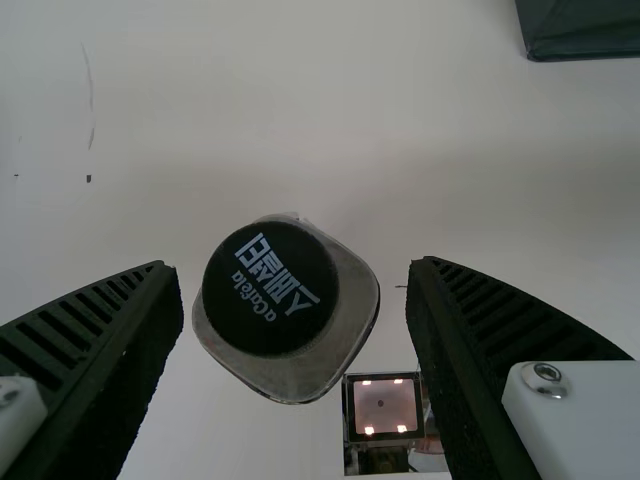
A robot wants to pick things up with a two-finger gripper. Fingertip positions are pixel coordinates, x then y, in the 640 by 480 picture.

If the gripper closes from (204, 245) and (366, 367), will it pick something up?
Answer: Yes

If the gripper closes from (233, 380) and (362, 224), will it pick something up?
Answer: Yes

